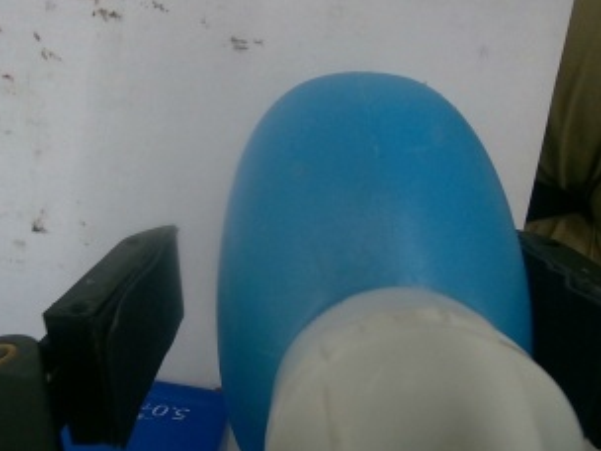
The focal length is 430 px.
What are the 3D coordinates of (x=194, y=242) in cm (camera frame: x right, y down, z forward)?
(-5.7, 0.9, 23.0)

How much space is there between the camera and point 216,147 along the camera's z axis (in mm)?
223

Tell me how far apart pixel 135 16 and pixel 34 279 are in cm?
15.0

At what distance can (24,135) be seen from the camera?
0.726ft

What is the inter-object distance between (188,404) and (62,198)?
12.8 centimetres

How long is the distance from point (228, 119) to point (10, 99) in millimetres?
114

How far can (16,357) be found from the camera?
6.4 cm

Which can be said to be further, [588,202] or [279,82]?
[588,202]

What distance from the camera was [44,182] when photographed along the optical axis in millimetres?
225

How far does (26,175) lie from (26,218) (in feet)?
0.077

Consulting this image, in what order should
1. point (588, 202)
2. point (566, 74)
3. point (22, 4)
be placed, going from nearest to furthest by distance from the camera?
point (22, 4) < point (566, 74) < point (588, 202)

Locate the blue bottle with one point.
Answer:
(368, 212)

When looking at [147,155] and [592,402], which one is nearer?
[592,402]

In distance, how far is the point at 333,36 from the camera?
0.217m

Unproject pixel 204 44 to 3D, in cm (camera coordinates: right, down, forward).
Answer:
(-4.9, -9.2, 21.6)

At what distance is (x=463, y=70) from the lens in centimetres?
22.0

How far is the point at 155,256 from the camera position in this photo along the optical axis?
0.299 ft

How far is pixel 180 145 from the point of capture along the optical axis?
0.732 ft
